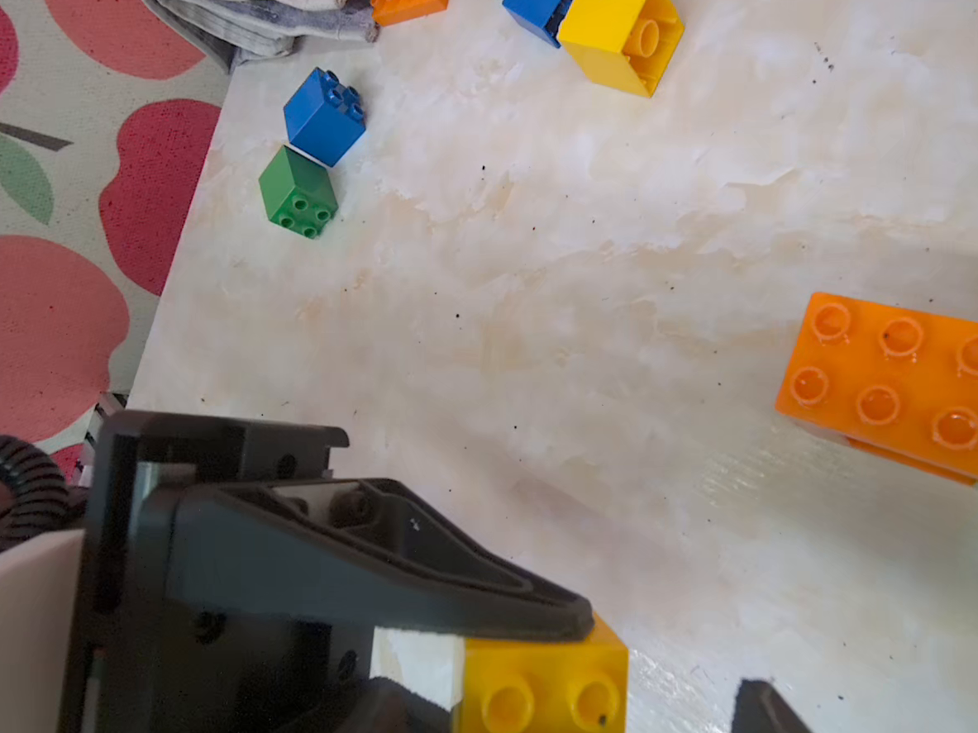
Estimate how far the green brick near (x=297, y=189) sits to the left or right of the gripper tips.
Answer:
17.4 centimetres left.
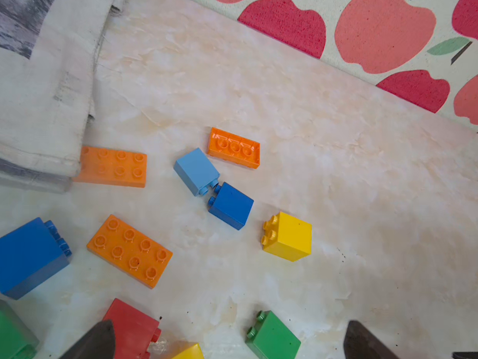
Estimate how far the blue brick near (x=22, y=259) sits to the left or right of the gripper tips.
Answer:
13.9 centimetres left.
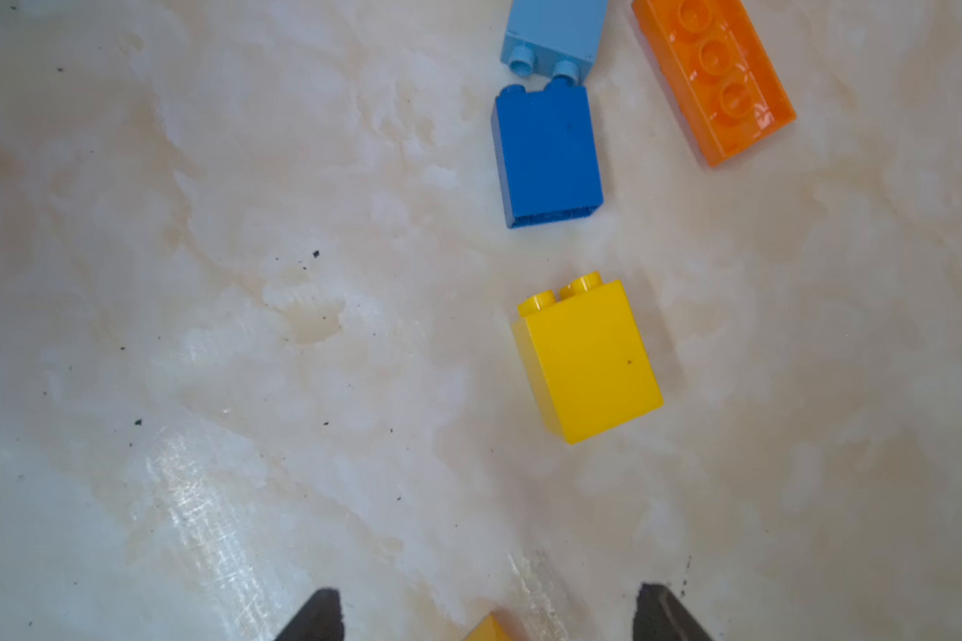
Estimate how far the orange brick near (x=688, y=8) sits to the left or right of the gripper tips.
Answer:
7.3 centimetres right.
